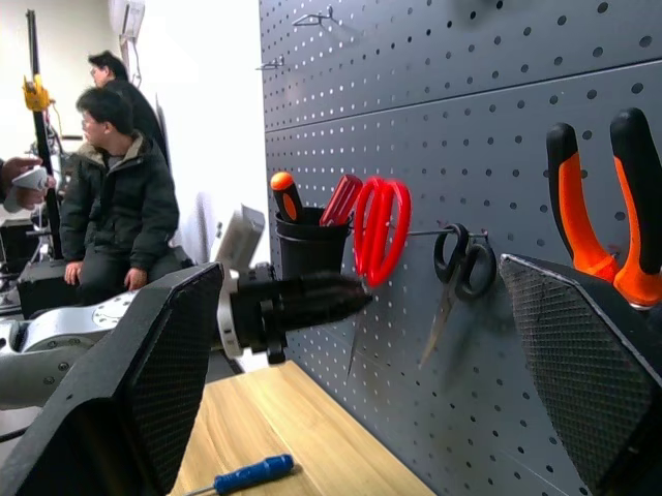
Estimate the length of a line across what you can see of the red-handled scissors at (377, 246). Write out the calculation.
Physical size: about 7.6 cm
Opposite edges: (371, 285), (388, 180)
Size in pixels = sqrt((388 - 371)^2 + (285 - 180)^2) = 106 px
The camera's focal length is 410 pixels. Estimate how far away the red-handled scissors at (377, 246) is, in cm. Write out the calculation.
Distance from the camera = focal length * physical size / size in pixels = 410 * 7.6 / 106 = 29.4 cm
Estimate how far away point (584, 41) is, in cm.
24.3
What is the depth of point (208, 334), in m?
0.090
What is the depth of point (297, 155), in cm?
61.1
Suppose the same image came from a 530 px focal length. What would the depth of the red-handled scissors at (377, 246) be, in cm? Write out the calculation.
Distance from the camera = focal length * physical size / size in pixels = 530 * 7.6 / 106 = 38.0 cm
